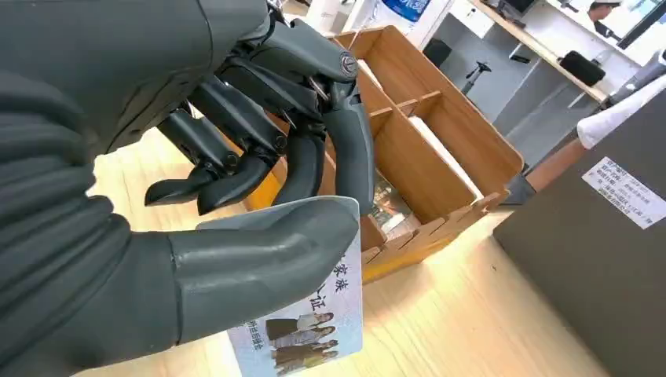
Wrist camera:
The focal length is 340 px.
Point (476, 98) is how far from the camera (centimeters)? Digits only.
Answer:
282.1
